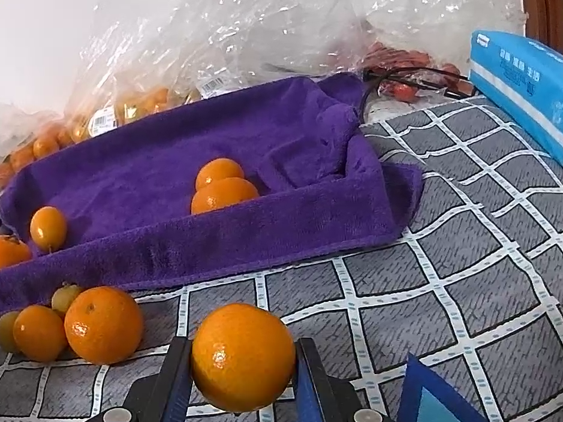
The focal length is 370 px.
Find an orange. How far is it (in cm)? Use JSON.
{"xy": [243, 350], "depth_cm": 10.2}
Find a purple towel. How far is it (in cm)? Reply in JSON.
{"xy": [123, 190], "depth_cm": 31.0}
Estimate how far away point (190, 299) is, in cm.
19.7
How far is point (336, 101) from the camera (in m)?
0.24
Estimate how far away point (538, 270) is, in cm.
13.2
